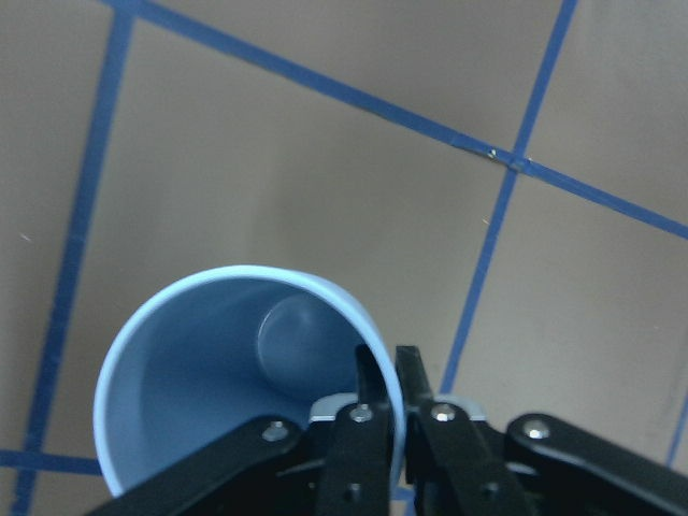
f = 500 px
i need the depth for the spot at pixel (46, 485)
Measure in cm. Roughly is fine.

27

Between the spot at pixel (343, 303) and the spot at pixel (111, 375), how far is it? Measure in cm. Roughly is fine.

7

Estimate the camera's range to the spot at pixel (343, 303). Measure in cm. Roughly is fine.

15

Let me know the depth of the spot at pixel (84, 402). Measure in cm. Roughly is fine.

27

